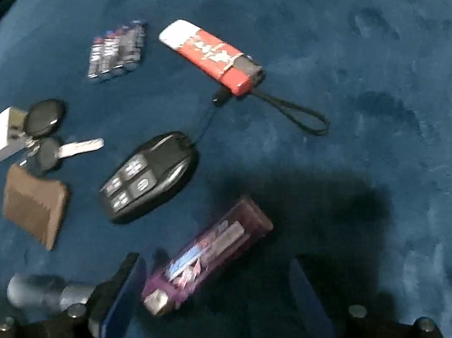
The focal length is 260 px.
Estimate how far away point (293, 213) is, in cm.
12.1
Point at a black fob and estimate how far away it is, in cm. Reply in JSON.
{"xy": [150, 177], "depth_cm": 13.5}
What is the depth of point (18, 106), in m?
0.207
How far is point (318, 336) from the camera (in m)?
0.073
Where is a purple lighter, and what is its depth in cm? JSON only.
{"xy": [209, 253], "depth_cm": 12.0}
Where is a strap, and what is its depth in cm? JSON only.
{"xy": [282, 103], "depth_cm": 12.9}
